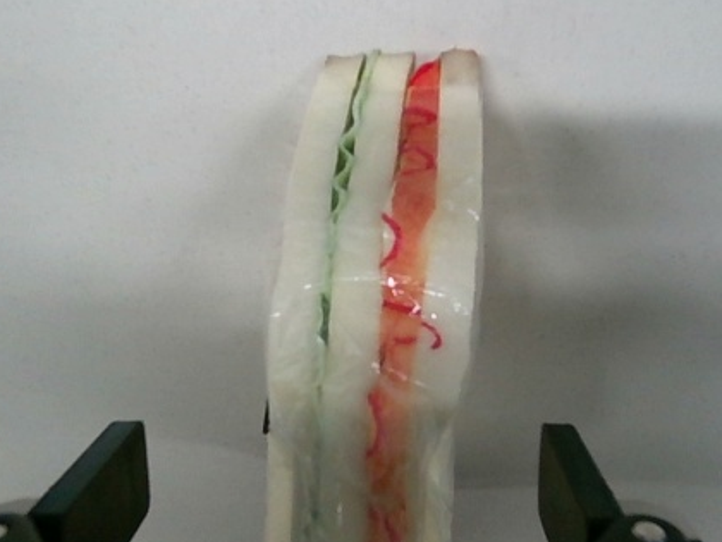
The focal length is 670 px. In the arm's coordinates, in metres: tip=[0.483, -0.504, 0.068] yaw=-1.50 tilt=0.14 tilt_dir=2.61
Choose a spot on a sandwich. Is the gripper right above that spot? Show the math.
Sandwich: at (379, 348)
Going straight down, the gripper lands at: (348, 432)
Gap right in the picture ≈ 0.009 m
Gap up in the picture ≈ 0.031 m
Picture right, in the arm's axes = (cos(yaw), sin(yaw)) = (cos(-1.50), sin(-1.50)) = (0.071, -0.997)
Picture up, in the arm's axes = (-sin(yaw), cos(yaw)) = (0.997, 0.071)
Move = gap right × picture right + gap up × picture up = 0.009 × (0.071, -0.997) + 0.031 × (0.997, 0.071) = (0.032, -0.007) m
Goal = tip + move = (0.483, -0.504) + (0.032, -0.007) = (0.515, -0.511) m
Length of the move = √(0.032² + (-0.007)²) = 0.033 m
Lined up (within 0.02 m)? 0.033 ≥ 0.02, so no
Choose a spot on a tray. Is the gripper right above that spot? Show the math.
Tray: at (703, 141)
Going straight down, the gripper lands at: (348, 432)
Gap right in the picture ≈ 0.101 m
Gap up in the picture ≈ 0.062 m
Picture right, in the arm's axes = (cos(yaw), sin(yaw)) = (cos(-1.50), sin(-1.50)) = (0.071, -0.997)
Picture up, in the arm's axes = (-sin(yaw), cos(yaw)) = (0.997, 0.071)
Move = gap right × picture right + gap up × picture up = 0.101 × (0.071, -0.997) + 0.062 × (0.997, 0.071) = (0.069, -0.096) m
Goal = tip + move = (0.483, -0.504) + (0.069, -0.096) = (0.552, -0.600) m
Length of the move = √(0.069² + (-0.096)²) = 0.118 m
Lined up (within 0.02 m)? 0.118 ≥ 0.02, so no
